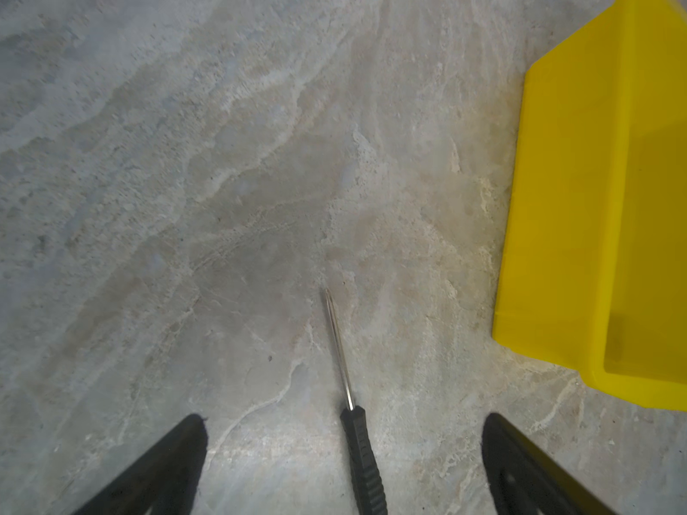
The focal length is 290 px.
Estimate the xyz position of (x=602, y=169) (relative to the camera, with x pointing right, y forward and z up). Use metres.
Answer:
(0.153, 0.169, 0.048)

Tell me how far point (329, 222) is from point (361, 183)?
35 mm

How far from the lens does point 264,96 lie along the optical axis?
0.18 m

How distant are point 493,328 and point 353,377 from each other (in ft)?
0.39

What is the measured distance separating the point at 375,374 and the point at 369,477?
5.5 centimetres

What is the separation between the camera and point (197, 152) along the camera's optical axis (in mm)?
162

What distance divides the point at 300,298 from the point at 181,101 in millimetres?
123

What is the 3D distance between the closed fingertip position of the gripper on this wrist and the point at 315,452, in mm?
102

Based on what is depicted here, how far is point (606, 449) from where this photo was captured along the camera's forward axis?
0.880ft

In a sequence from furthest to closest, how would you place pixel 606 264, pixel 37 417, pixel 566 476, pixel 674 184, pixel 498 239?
pixel 674 184 > pixel 498 239 > pixel 606 264 > pixel 37 417 > pixel 566 476

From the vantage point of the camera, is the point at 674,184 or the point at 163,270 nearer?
the point at 163,270

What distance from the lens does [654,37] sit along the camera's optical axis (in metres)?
0.20

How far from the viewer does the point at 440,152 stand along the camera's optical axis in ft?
0.71

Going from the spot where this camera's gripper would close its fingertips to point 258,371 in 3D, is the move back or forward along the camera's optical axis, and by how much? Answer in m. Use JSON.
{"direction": "forward", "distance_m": 0.073}

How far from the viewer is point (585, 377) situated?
155 mm

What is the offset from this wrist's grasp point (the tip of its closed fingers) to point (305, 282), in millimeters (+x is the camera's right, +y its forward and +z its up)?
(-23, 85, 37)

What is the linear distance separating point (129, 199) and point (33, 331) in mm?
70

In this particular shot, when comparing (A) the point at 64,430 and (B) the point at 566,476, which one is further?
(A) the point at 64,430

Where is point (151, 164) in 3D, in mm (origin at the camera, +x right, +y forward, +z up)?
(-101, 154, 46)

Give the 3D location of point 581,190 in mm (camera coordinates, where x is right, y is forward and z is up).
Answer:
(148, 179, 39)

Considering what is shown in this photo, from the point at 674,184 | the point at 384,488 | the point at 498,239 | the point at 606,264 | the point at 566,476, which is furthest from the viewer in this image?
the point at 674,184

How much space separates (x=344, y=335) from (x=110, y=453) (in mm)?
131

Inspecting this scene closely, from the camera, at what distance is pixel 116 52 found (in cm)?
15.1

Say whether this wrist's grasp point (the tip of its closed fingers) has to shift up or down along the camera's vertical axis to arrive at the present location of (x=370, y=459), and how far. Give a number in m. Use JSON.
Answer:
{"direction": "down", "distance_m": 0.065}

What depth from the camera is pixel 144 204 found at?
0.498 ft

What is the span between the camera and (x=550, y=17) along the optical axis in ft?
0.86
